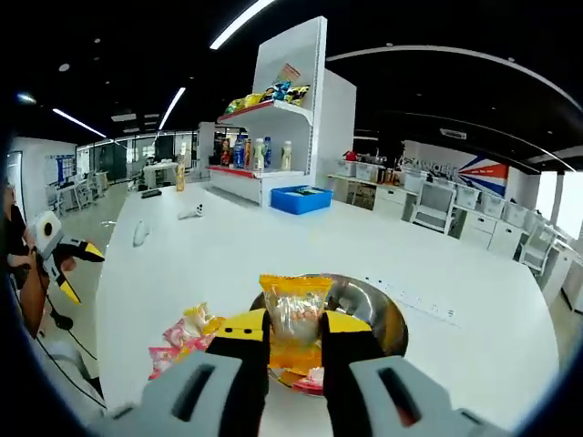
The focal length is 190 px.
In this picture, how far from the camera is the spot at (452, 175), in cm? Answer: 492.0 centimetres.
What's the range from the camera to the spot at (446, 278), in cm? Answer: 42.0 centimetres.
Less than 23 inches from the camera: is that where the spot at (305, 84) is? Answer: No.
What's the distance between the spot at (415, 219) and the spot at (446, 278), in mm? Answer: 1795 millimetres.
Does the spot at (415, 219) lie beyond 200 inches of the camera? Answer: No.
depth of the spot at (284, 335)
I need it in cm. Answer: 9.3 centimetres.
